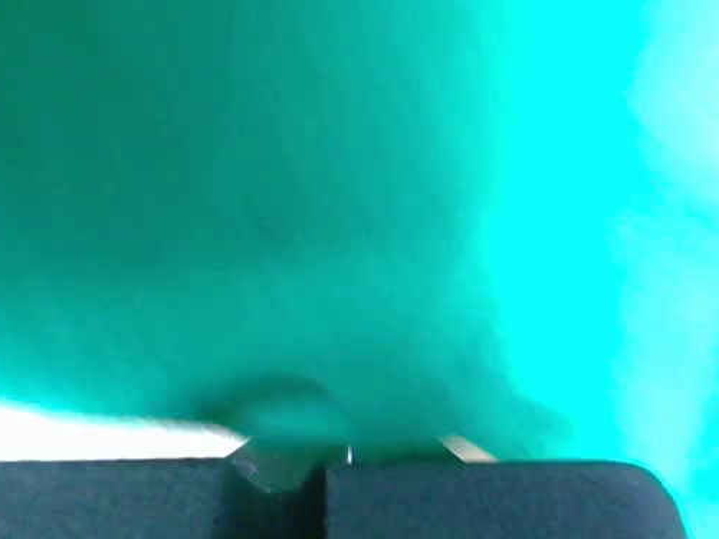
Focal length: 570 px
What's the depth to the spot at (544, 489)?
Roughly 1.3in
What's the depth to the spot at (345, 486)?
Roughly 1.3in
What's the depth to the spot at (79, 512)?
Roughly 1.3in
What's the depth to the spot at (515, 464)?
Roughly 1.3in
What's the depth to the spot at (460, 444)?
Roughly 4.7in
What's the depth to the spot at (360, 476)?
Roughly 1.3in
